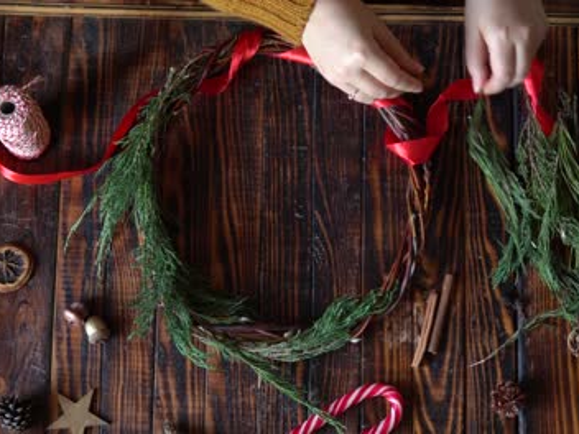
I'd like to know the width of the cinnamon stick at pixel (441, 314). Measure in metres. 0.01m
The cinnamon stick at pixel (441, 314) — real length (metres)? 0.08m
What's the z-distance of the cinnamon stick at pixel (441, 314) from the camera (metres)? 1.23m
